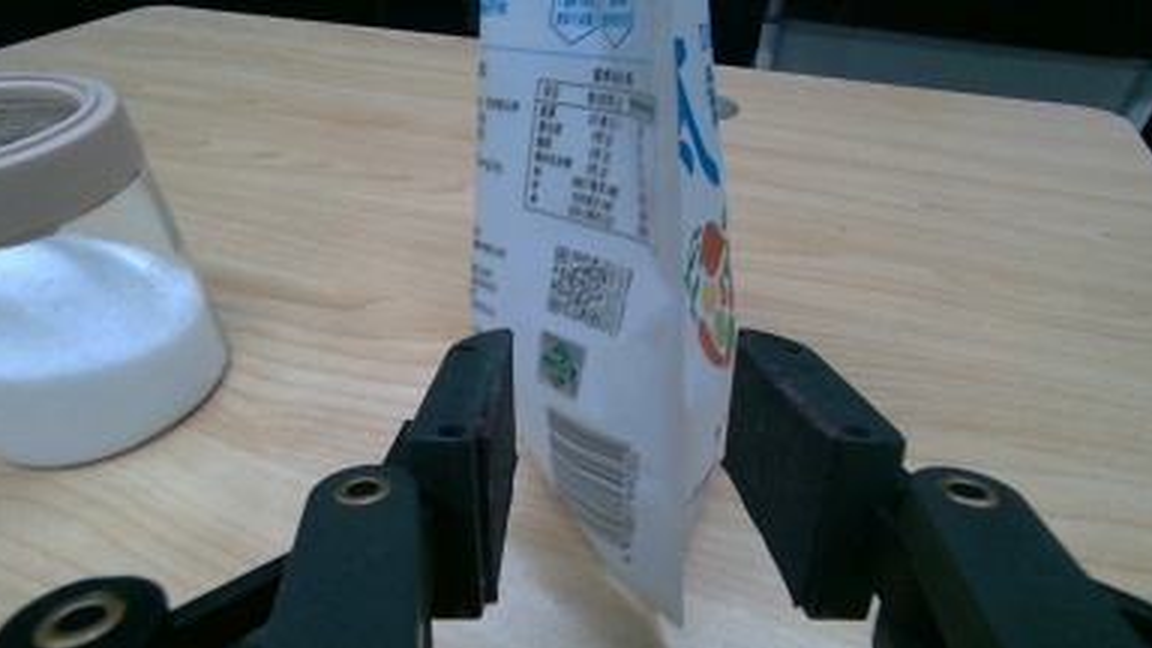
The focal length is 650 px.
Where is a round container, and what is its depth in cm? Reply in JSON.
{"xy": [76, 337], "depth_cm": 17.7}
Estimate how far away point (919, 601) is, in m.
0.065
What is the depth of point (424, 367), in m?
0.231
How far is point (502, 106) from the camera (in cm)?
14.3
